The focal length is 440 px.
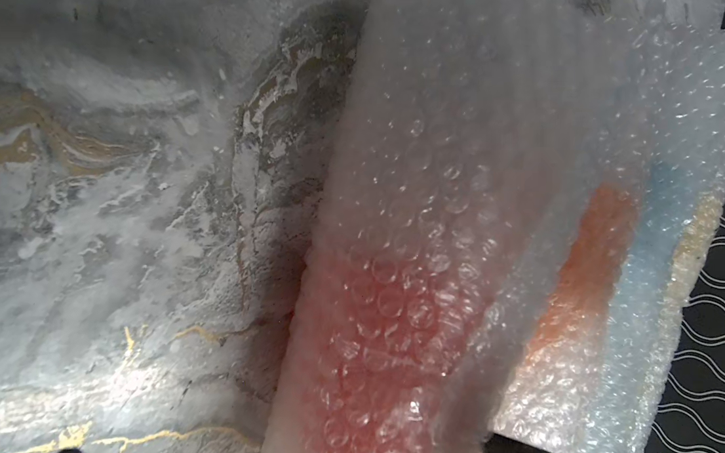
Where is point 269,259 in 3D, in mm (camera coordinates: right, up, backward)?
(-42, -14, -188)

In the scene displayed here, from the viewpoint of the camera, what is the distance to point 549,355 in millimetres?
232

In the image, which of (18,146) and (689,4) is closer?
(18,146)

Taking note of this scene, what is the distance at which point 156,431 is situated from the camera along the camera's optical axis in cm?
16.5

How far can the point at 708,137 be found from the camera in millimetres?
318

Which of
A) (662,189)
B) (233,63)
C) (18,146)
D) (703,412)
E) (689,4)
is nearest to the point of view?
(18,146)

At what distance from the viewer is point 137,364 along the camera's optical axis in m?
0.154

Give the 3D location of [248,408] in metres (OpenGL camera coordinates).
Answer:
(-0.053, -0.078, -0.196)

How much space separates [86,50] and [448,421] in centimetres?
17.1

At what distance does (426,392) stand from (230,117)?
12.0 centimetres

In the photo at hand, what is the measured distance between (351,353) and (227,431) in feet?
0.239

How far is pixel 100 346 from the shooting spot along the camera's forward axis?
0.470ft

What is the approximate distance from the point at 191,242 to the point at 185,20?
0.241 ft

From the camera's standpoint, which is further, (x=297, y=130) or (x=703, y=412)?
(x=703, y=412)

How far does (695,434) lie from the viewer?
28.80 inches

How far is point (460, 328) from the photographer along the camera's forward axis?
0.163m

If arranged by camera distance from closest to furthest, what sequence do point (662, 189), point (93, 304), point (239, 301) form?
point (93, 304) < point (239, 301) < point (662, 189)

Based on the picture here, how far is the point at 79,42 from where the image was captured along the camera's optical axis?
0.405 feet

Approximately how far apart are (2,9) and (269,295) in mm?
131

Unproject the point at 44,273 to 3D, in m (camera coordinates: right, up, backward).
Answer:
(-0.101, -0.014, -0.127)

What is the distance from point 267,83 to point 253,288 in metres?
0.080

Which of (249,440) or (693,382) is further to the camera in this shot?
(693,382)

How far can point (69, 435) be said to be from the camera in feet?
0.463
